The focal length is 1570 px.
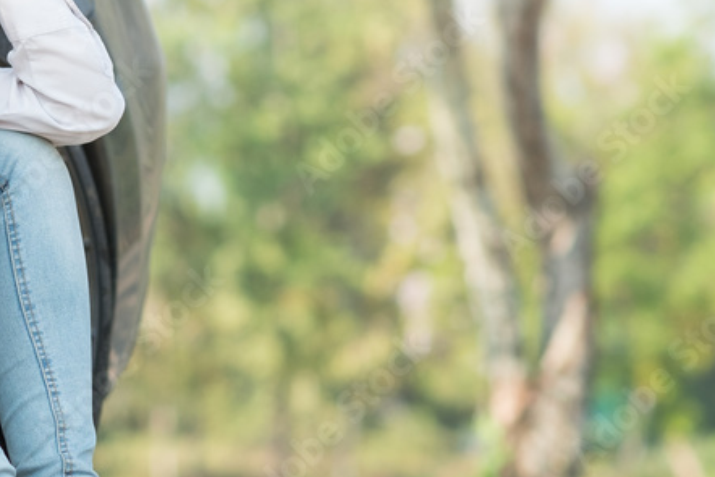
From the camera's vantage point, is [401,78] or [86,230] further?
[401,78]

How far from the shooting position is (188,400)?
101 feet

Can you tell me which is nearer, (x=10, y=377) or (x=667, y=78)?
(x=10, y=377)

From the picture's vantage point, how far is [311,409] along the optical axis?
3135cm

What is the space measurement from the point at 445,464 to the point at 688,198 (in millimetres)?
10929

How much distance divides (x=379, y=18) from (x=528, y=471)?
19.0 metres

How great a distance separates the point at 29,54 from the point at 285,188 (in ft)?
83.3

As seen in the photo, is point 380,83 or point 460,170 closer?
point 460,170

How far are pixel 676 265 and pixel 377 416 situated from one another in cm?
1142

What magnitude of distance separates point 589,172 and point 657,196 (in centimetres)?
1996

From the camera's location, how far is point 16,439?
2.17 metres

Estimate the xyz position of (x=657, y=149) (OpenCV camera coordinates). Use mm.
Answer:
(5543, -1668, 29759)

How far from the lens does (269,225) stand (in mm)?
27683

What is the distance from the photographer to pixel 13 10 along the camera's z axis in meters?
2.35

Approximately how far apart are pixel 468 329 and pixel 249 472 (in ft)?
28.2

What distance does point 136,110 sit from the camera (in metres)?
2.84

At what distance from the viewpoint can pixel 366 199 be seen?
29.7 metres

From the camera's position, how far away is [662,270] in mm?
30314

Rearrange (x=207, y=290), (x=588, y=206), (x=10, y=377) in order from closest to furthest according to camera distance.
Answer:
(x=10, y=377) → (x=588, y=206) → (x=207, y=290)

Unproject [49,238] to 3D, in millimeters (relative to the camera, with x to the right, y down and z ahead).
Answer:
(-433, 1, 2185)

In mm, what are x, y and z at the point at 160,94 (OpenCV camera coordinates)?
(-372, -273, 2954)

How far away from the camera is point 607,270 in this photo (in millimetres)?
29224

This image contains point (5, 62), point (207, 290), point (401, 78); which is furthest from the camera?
point (207, 290)
